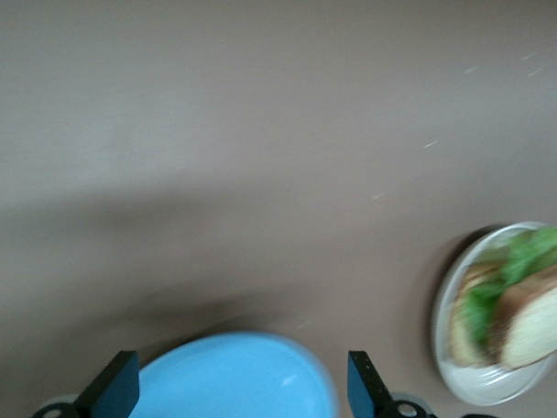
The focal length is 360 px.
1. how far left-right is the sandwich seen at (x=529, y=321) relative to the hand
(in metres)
0.256 m right
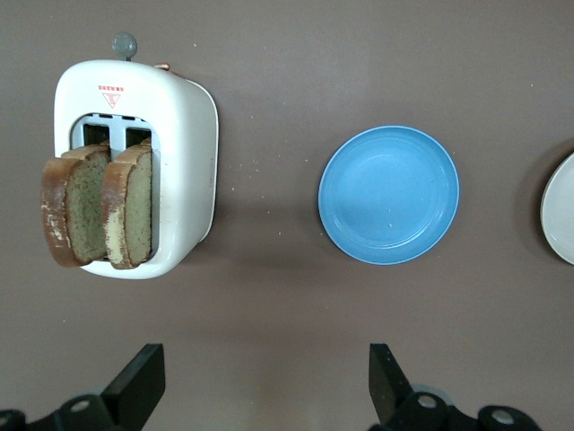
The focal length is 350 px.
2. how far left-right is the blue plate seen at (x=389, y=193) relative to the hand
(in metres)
0.155 m right
